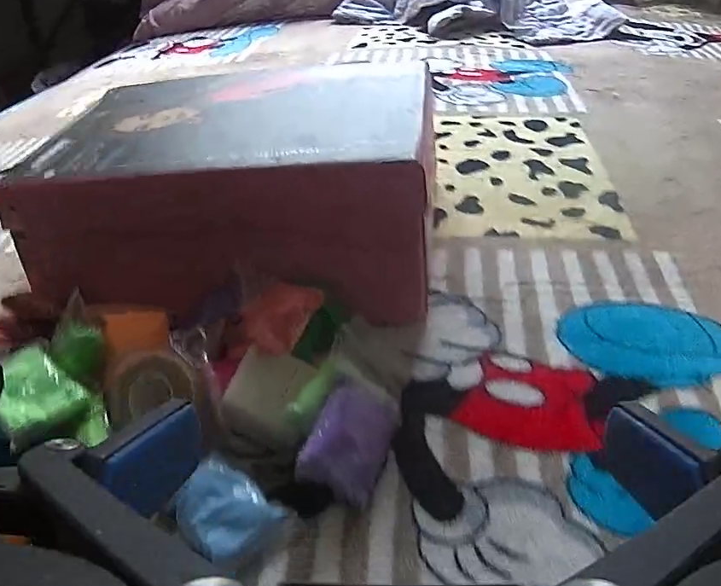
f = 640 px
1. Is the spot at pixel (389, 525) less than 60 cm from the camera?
yep
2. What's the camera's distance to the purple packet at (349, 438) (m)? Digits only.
0.283
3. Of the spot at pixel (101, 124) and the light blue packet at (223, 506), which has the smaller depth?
light blue packet at (223, 506)
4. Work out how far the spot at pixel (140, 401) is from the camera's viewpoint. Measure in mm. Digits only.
301
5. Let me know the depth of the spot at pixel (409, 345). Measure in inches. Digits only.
14.4
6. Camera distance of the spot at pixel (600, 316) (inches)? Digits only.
14.7
